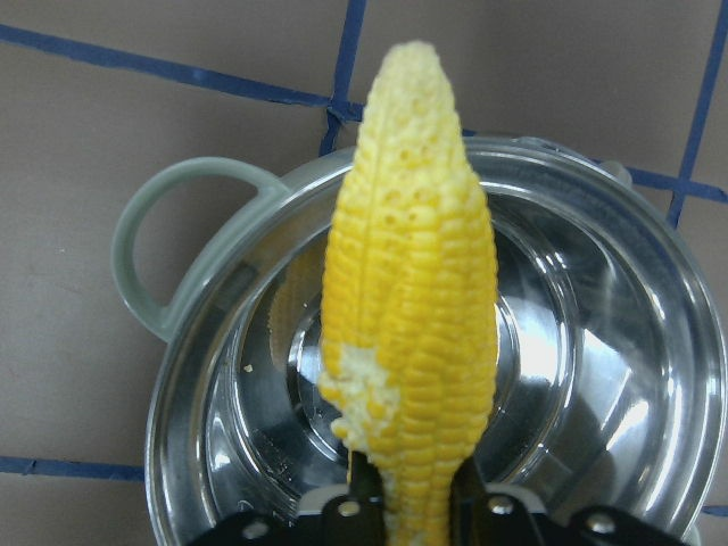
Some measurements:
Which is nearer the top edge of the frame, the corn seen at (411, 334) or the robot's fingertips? The corn seen at (411, 334)
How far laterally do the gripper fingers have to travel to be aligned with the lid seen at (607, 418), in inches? Right: 4.4 in
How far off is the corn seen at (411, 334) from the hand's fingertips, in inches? 2.3 in
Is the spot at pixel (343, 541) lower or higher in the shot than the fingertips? Lower
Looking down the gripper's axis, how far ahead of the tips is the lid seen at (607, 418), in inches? 4.4 in
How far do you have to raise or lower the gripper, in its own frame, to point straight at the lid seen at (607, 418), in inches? Down: 1.2 in
